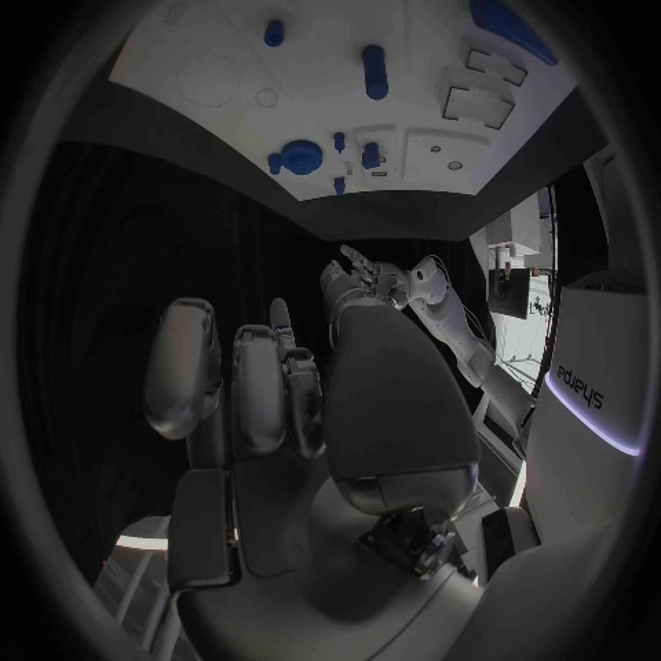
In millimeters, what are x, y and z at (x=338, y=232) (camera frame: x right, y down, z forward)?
(45, -281, 628)

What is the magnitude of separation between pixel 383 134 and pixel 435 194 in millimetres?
206

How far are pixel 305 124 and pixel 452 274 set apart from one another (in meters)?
1.329

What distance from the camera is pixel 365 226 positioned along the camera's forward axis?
0.557 m

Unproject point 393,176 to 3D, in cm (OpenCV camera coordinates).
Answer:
(11.7, -21.2, 26.7)

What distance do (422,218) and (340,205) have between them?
22.7 cm

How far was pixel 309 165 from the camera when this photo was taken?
23.2 centimetres

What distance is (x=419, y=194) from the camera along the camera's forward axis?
12.58 inches

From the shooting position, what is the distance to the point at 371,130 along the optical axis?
0.563 ft

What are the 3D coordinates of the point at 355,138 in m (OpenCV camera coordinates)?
(0.039, -0.196, 0.187)

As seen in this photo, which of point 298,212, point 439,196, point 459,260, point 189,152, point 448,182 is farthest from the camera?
point 459,260

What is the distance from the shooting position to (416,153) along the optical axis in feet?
0.637

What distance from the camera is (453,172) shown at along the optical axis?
21.1cm

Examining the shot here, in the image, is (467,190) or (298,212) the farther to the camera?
(298,212)

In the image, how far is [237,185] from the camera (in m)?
0.292

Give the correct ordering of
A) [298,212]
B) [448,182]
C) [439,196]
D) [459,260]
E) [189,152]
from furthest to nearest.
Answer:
[459,260]
[298,212]
[439,196]
[448,182]
[189,152]

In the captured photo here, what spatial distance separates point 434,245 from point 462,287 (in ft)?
1.130

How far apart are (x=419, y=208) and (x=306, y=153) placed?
31.3 cm

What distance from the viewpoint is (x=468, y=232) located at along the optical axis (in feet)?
1.473

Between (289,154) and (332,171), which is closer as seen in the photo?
(289,154)

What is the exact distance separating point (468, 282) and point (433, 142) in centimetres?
135.0

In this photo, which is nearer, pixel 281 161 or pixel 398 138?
pixel 398 138

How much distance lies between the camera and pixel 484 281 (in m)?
1.113
